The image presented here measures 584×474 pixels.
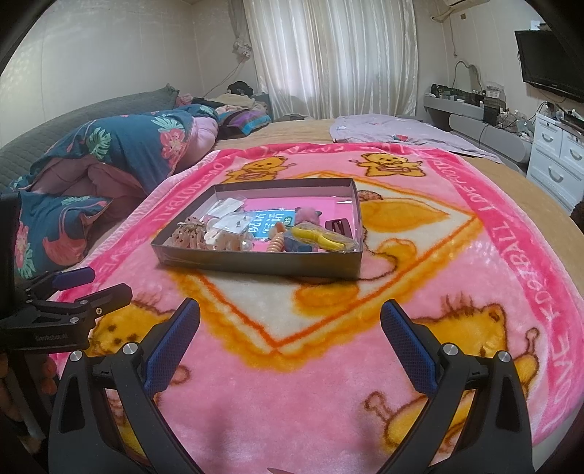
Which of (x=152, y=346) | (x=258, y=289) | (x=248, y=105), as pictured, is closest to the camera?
(x=152, y=346)

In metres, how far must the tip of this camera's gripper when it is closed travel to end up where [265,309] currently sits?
0.109

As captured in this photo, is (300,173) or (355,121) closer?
(300,173)

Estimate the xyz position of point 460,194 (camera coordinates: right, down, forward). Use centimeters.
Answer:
(36.9, -9.7, 37.5)

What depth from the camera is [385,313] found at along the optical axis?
0.104m

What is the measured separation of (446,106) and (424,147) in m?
1.888

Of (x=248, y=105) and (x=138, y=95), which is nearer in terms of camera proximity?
(x=138, y=95)

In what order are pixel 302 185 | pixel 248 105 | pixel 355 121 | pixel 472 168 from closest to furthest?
pixel 302 185 < pixel 472 168 < pixel 355 121 < pixel 248 105

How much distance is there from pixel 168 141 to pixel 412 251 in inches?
27.94

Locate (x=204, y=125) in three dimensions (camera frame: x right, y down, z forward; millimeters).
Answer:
(-433, -581, 974)

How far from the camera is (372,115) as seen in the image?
5.024 ft

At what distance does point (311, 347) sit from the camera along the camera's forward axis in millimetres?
182

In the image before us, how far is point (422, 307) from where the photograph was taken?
19.5cm

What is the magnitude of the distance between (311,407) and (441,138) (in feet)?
3.790

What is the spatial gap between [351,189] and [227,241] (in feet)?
0.826

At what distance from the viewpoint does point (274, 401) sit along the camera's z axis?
0.143 metres

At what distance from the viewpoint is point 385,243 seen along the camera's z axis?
0.293 metres

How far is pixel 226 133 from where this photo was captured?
1.265 meters

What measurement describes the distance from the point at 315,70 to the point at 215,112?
1706mm

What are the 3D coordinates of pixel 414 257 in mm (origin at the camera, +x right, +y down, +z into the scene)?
(162, 24, 259)

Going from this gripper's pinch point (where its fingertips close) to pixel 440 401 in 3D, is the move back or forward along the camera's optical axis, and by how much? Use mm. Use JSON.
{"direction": "back", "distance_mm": 88}

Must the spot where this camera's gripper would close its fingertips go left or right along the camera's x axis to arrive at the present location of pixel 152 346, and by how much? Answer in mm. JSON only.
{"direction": "left", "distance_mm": 54}

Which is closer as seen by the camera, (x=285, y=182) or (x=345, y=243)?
(x=345, y=243)

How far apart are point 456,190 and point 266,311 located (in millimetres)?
467

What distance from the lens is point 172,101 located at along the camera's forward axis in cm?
161.0

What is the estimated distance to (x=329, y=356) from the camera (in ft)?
0.565

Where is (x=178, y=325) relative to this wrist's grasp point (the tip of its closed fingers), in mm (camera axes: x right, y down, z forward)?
(-50, 1, -45)
